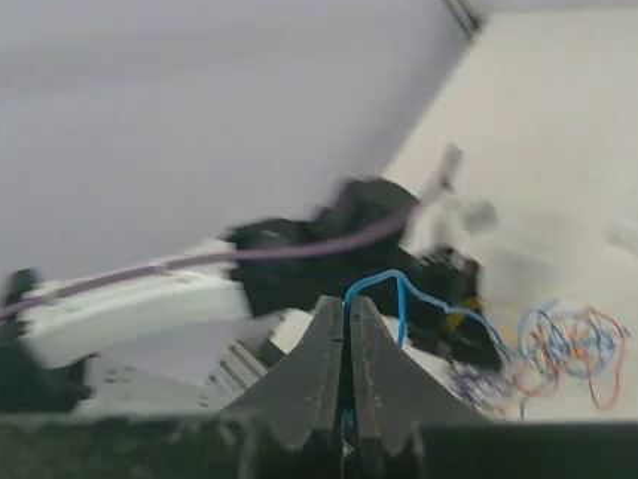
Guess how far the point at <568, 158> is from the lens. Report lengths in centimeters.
About 75.6 cm.
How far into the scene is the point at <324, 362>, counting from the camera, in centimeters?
About 9.8 cm.
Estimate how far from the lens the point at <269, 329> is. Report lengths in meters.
About 1.044 m.
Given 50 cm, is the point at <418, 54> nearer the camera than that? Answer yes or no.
No.
